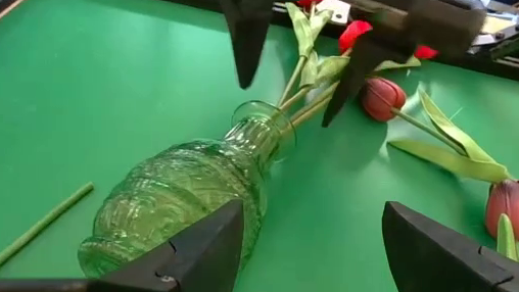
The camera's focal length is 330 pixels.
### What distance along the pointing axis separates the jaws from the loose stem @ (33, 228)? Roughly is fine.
~6 cm

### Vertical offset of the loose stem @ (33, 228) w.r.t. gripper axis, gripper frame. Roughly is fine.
down by 4 cm

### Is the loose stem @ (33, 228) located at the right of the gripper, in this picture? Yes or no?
no

